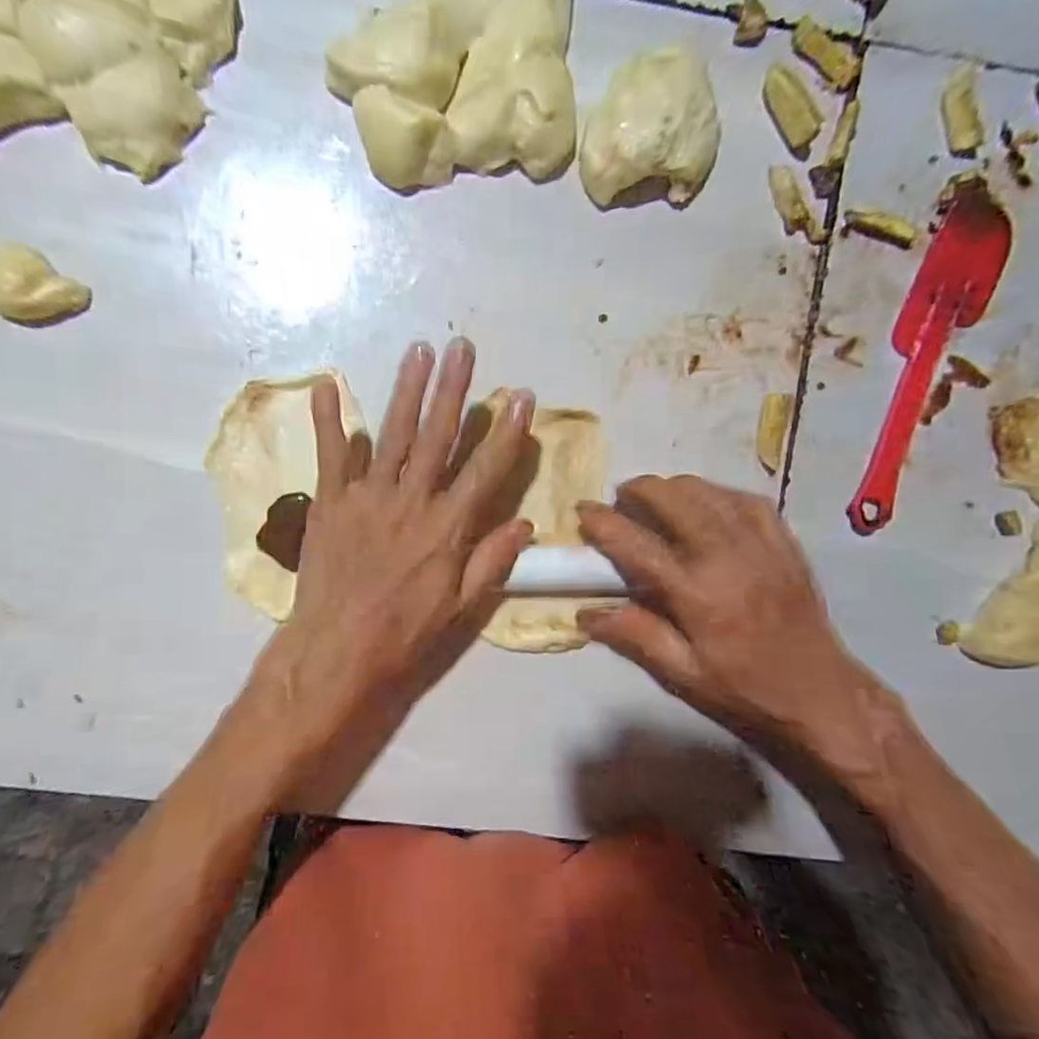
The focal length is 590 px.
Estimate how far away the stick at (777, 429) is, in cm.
35.5
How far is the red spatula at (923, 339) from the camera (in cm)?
35.4
